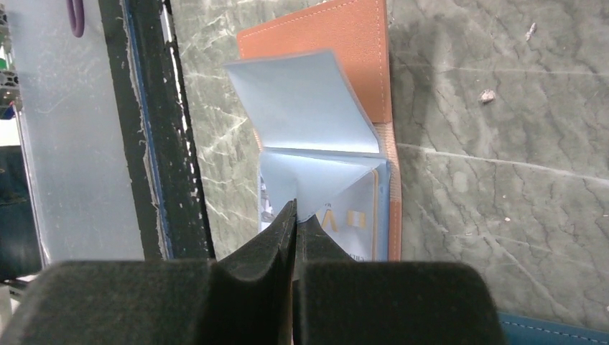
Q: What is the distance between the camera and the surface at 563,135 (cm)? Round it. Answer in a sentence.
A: The camera sees the surface at 563,135 at a depth of 13 cm.
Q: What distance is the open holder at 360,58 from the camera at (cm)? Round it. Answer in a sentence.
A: The depth of the open holder at 360,58 is 14 cm.
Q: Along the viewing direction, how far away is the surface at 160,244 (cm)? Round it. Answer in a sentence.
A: The surface at 160,244 has a depth from the camera of 31 cm.
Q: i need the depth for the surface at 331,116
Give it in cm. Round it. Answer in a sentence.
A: Relative to the camera, the surface at 331,116 sits at a depth of 15 cm.
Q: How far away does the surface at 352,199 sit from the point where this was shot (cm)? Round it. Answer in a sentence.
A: The distance from the camera to the surface at 352,199 is 16 cm.
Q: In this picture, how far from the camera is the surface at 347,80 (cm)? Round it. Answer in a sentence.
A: The surface at 347,80 has a depth from the camera of 14 cm.
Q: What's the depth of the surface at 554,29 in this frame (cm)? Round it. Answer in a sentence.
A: Measured from the camera, the surface at 554,29 is 12 cm away.
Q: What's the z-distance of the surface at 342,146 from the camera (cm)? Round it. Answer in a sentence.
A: The image puts the surface at 342,146 at a depth of 16 cm.
